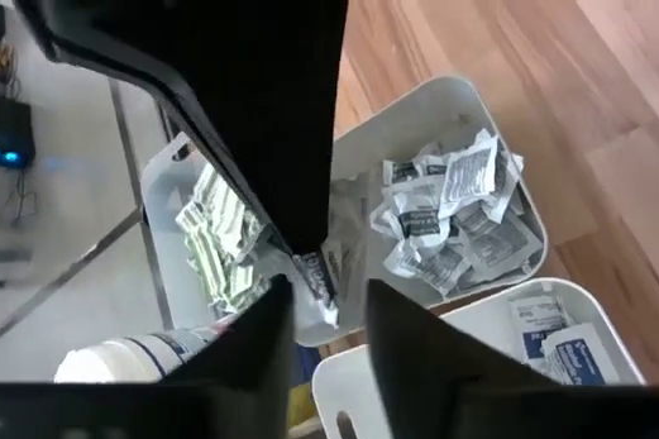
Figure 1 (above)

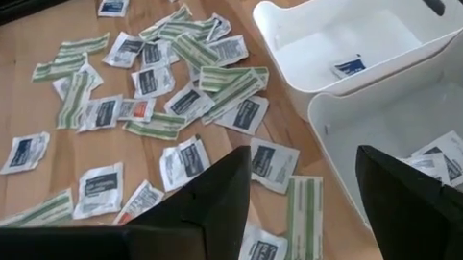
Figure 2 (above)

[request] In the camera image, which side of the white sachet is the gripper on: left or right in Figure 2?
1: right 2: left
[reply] 1
